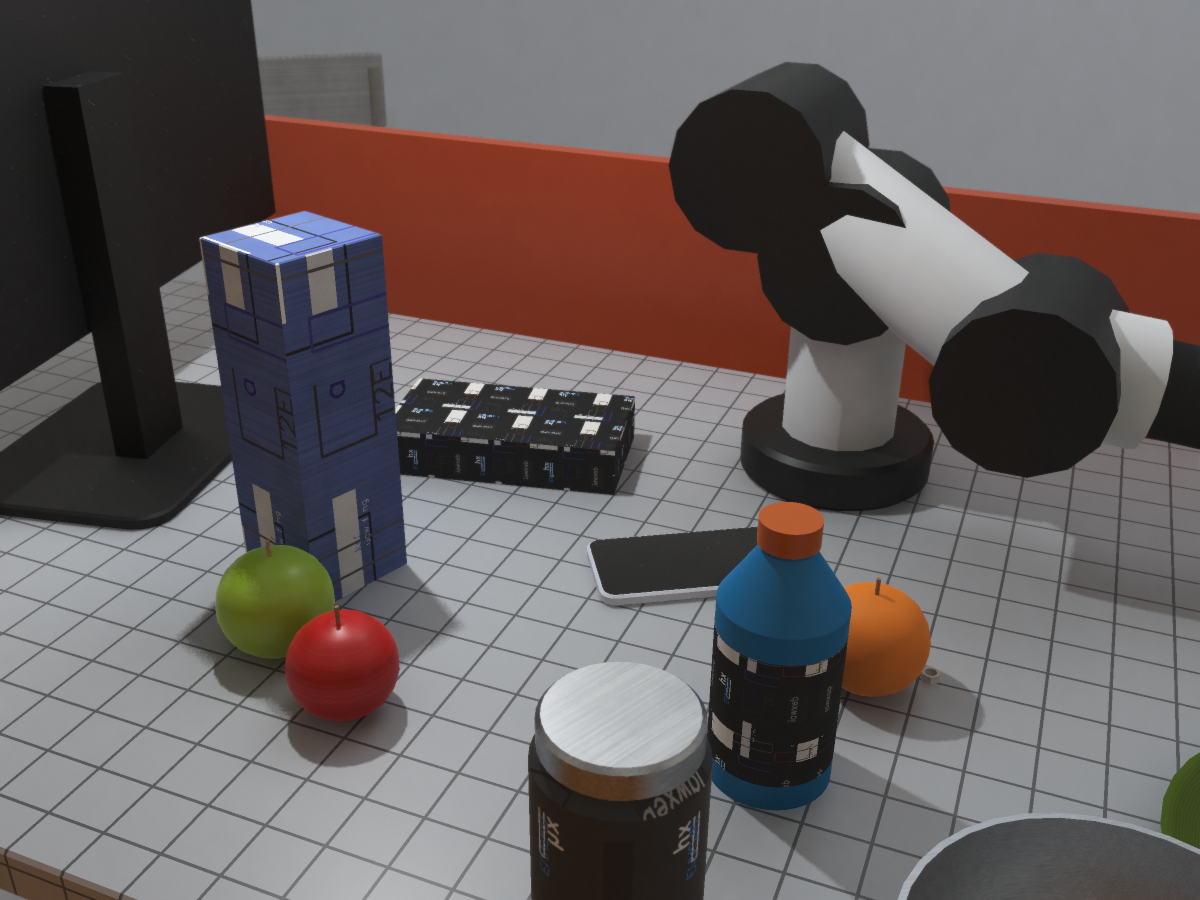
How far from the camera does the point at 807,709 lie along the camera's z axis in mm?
564

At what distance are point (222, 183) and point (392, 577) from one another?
1.441 feet

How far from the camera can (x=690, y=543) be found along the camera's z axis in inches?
31.40

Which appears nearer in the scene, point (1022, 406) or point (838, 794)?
point (838, 794)

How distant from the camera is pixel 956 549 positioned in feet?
2.66

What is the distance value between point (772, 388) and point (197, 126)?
526 mm

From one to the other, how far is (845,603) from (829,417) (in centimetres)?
30.9

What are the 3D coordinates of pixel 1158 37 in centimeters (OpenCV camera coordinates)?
(136.3, -100.7, 292.1)

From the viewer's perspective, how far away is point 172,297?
1232mm

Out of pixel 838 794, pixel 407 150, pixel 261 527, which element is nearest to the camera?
pixel 838 794

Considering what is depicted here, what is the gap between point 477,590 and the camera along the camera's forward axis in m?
0.76

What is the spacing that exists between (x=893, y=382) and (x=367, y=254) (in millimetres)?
386

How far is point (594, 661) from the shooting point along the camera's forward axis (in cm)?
69.6

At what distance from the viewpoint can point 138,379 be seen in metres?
0.87

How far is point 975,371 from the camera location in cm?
71.7

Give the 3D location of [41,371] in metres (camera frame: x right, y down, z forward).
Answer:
(-0.495, -0.070, 1.061)

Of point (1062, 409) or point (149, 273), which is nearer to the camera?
point (1062, 409)
